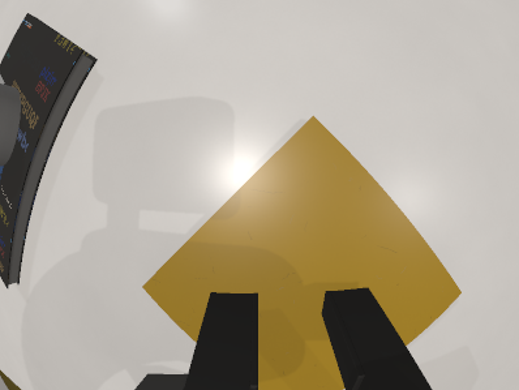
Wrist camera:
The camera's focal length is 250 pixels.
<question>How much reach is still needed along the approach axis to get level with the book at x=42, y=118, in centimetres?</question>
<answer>3.1 cm</answer>
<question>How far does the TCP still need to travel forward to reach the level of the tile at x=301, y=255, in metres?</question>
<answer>0.008 m</answer>
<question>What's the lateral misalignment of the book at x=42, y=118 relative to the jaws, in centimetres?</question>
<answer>left 11.9 cm</answer>
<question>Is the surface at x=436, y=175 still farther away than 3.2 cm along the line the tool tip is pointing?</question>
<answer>no</answer>
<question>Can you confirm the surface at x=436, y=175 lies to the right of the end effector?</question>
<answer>yes</answer>
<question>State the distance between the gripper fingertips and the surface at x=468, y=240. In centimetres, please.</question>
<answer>7.6 cm</answer>
